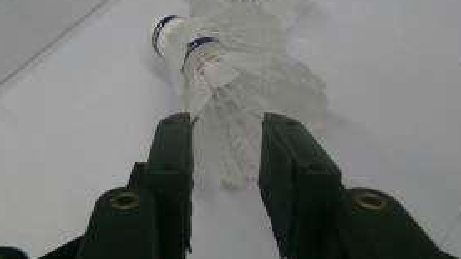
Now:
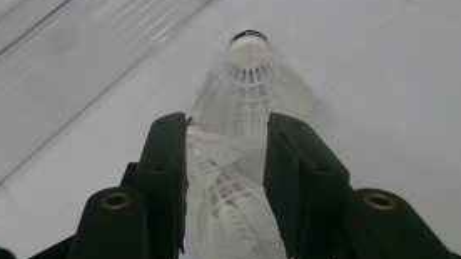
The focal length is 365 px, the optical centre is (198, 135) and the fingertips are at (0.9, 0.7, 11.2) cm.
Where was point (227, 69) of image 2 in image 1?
out of view
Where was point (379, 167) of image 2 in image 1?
[373, 58]
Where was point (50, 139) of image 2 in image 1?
[42, 52]
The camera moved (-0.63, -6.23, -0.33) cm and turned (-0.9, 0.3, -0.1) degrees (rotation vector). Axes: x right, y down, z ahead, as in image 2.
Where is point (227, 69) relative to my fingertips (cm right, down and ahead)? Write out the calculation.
Same point in image 1: out of view, so can't triangulate
Depth ≈ 19.7 cm
Right of the camera = (x - centre x) * depth / focal length = (227 - 198) * 19.7 / 365 = 1.6 cm
Down from the camera = (y - centre y) * depth / focal length = (69 - 135) * 19.7 / 365 = -3.6 cm
From the fingertips = (right, down, depth) - fingertips = (1.6, -3.6, 19.7) - (0.9, 0.7, 11.2) = (0.7, -4.3, 8.5) cm
Would closing now pinch that exact spot? no
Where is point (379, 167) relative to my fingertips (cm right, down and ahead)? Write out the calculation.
Same point in image 1: (373, 58)
Lens distortion: small
Corrected for the turn = (373, 58) rotated by (0.9, -0.3, 0.1) degrees = (371, 52)
Shift in y = 52 - 167 = -115 px
Pixels from centre = 52 - 135 = -83 px
Depth = (focal length * move down - pixels from centre * move ahead) / shift = (365 * (-6.23) - (-83) * (-0.33)) / (-115) = (-2273.95 - 27.39) / (-115) = -2301.34 / (-115) = 20.0 cm
Right of the camera ≈ 10.1 cm
Down from the camera ≈ 1.8 cm
From the fingertips = (right, down, depth) - fingertips = (10.1, 1.8, 20.0) - (0.9, 0.7, 11.2) = (9.2, 1.1, 8.8) cm
Would closing now pinch that exact spot? no
